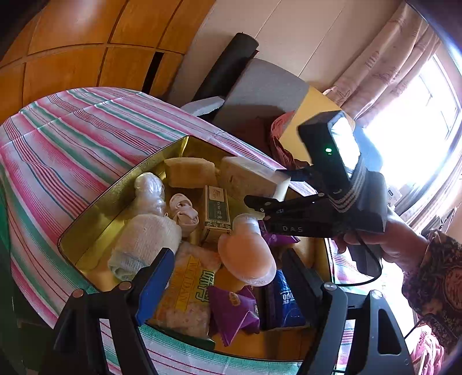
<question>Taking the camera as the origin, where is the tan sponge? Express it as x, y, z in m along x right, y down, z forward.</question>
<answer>(-0.050, -0.037, 0.226)</answer>
